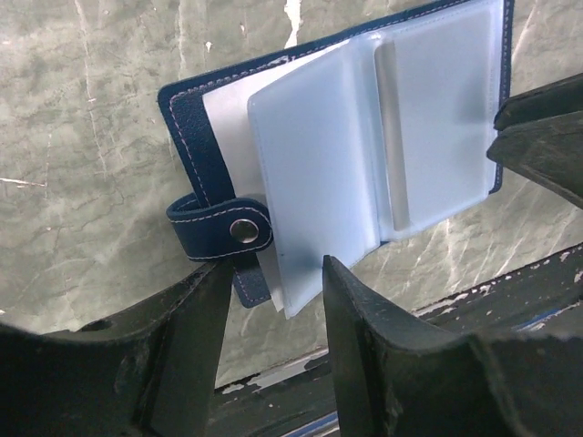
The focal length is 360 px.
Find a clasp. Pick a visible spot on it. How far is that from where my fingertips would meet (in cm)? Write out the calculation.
Where the fingertips would meet: at (293, 265), depth ≈ 14.9 cm
Clasp: at (241, 228), depth ≈ 12.2 cm
Forward = object depth - fingertip depth = 12.2 - 14.9 = -2.7 cm
Right of the fingertips ≈ -1.8 cm
Down from the fingertips ≈ -1.6 cm
Total distance = √(forward² + right² + down²) = √((-2.7)² + (-1.8)² + (-1.6)²) = 3.6 cm
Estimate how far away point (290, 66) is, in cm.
12.4
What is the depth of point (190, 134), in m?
0.12
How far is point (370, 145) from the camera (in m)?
0.15
